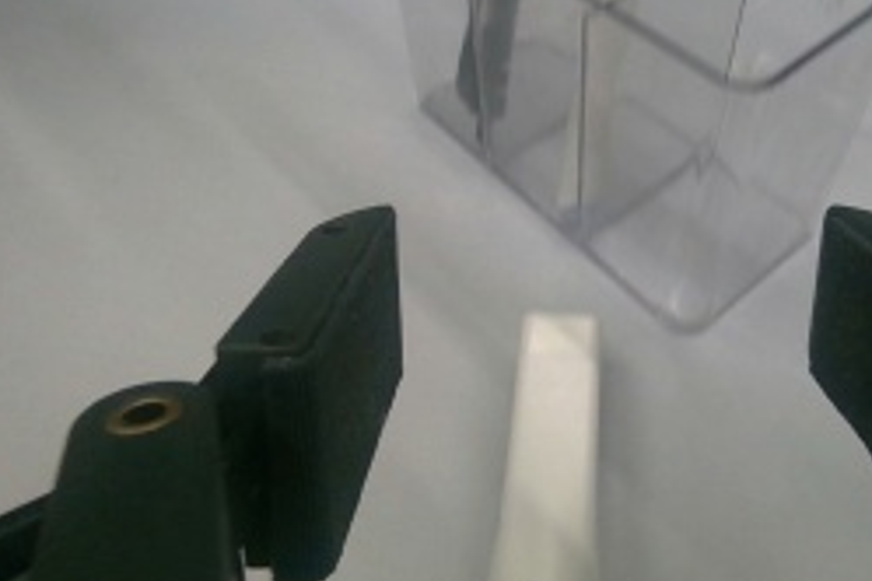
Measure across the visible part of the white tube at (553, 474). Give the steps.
True size ≈ 1.8 cm
Endpoints: (506, 474), (593, 474)
Size in pixels = 593 - 506 = 87 px
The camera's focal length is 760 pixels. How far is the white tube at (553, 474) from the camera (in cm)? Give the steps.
Depth = focal length * true size / size in pixels = 760 * 1.8 / 87 = 15.7 cm
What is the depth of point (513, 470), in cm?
16.0
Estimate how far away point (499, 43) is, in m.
0.193
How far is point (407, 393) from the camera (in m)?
0.194
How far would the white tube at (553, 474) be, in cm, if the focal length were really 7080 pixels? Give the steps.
Depth = focal length * true size / size in pixels = 7080 * 1.8 / 87 = 146.5 cm
